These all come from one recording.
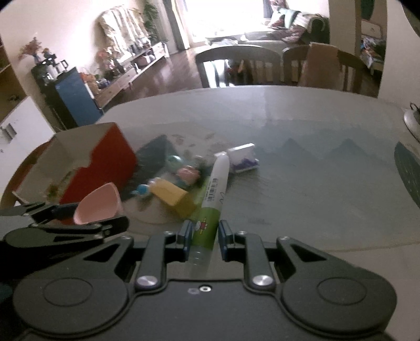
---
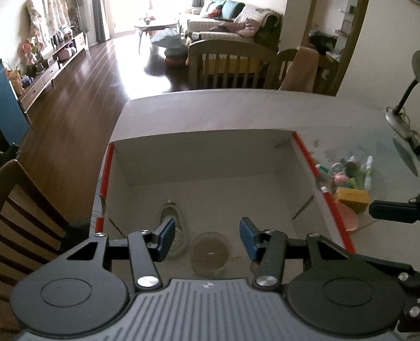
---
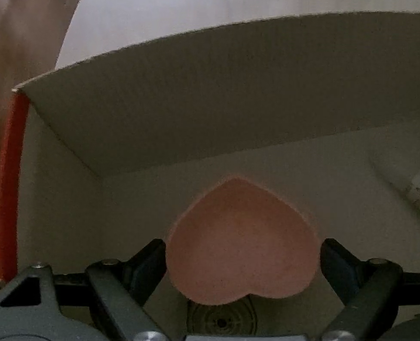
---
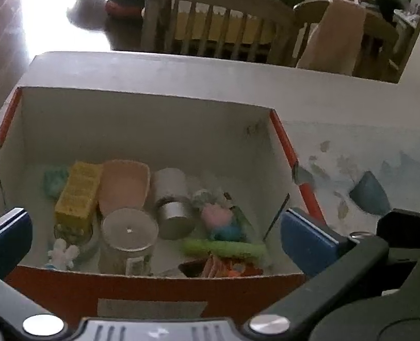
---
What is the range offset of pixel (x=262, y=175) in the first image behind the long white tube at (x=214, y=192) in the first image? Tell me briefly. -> 0.162 meters, approximately.
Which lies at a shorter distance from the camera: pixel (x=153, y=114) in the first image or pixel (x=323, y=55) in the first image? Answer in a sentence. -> Pixel (x=153, y=114) in the first image sits closer.
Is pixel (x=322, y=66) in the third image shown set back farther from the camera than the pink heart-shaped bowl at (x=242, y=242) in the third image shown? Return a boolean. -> true
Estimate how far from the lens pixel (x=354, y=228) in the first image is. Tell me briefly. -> 0.219 meters.
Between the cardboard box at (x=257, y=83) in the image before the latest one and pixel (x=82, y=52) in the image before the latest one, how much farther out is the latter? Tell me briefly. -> Approximately 0.095 meters.
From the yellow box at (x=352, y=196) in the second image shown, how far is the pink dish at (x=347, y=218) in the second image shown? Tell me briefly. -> Straight line: 0.043 meters.
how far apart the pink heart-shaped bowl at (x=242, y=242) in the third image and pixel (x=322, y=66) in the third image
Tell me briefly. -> 0.108 meters
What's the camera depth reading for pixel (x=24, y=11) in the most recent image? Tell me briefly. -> Somewhere near 2.403 meters.
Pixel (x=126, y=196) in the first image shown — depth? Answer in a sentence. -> It's about 0.357 meters away.
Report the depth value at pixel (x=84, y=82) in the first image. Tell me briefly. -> About 1.988 meters from the camera.
